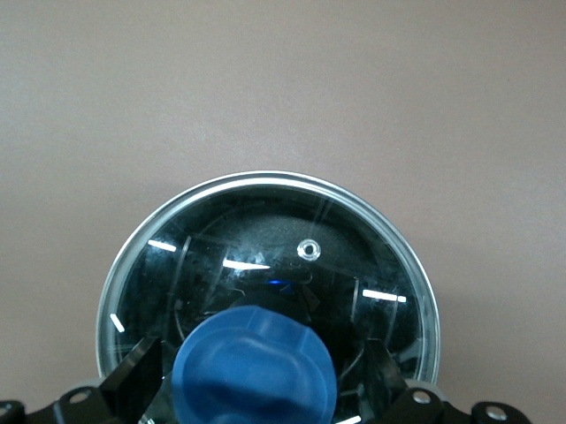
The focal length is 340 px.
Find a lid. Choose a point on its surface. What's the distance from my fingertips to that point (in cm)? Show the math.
Where the fingertips would meet: at (264, 345), depth ≈ 16.4 cm
Lid: at (287, 238), depth ≈ 20.5 cm
Forward = object depth - fingertip depth = 20.5 - 16.4 = 4.1 cm
Right of the fingertips ≈ 1.2 cm
Down from the fingertips ≈ -4.8 cm
Distance = √(forward² + right² + down²) = √(4.1² + 1.2² + (-4.8)²) = 6.4 cm
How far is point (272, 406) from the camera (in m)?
0.126
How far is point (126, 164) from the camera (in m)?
0.259
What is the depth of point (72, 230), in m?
0.260
